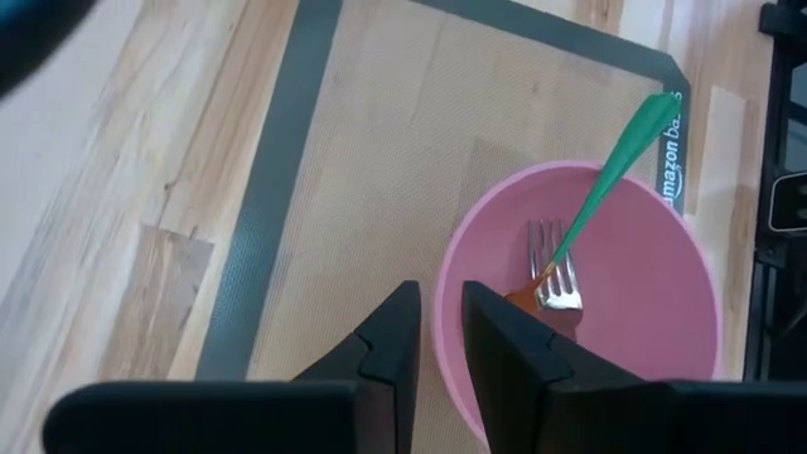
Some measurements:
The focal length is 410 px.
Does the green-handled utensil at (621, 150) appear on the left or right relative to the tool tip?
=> Right.
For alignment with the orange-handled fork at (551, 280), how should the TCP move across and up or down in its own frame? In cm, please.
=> Right by 7.5 cm and down by 5.5 cm.
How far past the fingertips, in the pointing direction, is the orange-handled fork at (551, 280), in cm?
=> 12.1 cm.
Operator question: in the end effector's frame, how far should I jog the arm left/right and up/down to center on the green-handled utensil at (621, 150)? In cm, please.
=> Right by 9.5 cm and up by 2.4 cm.
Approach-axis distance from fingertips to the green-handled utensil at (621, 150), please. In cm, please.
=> 10.5 cm.
